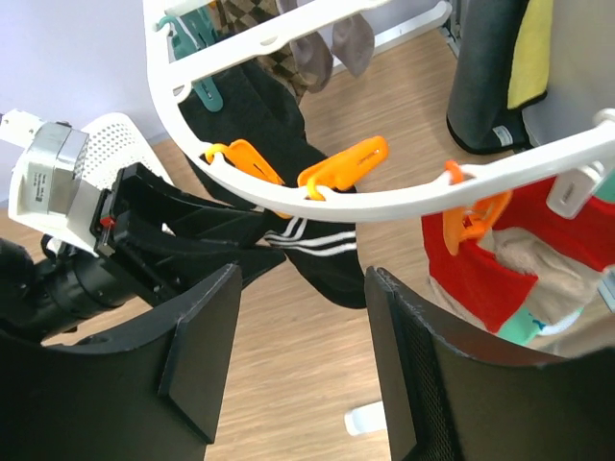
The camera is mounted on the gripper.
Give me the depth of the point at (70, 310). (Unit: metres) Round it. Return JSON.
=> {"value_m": 0.27}
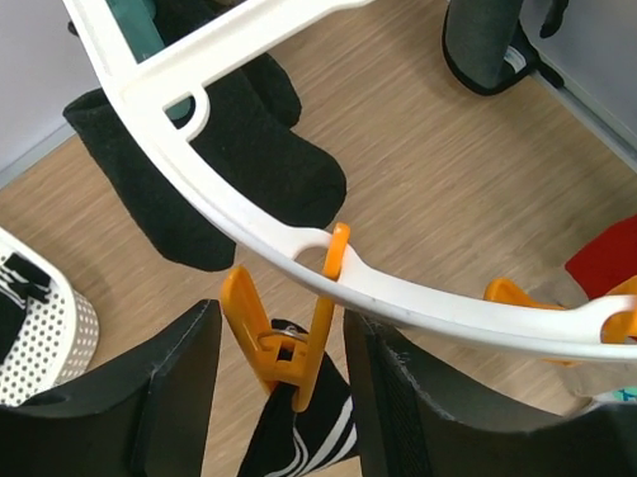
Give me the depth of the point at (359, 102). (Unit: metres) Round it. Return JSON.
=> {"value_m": 0.58}
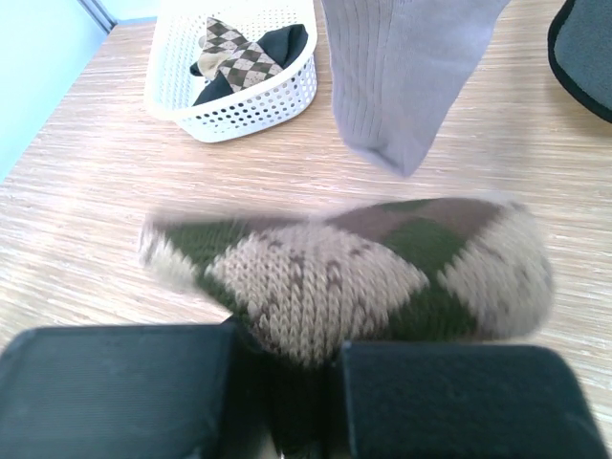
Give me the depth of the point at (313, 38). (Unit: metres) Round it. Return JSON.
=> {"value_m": 0.44}
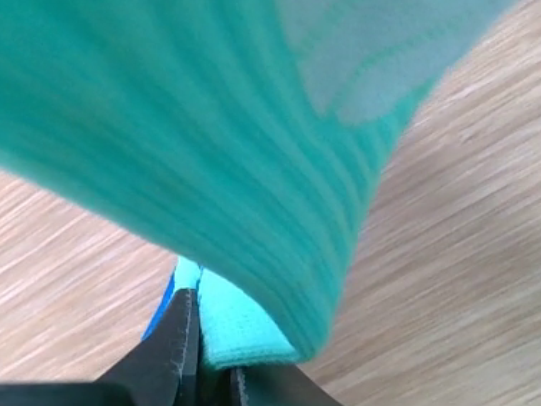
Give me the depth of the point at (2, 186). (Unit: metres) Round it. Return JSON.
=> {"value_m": 0.31}
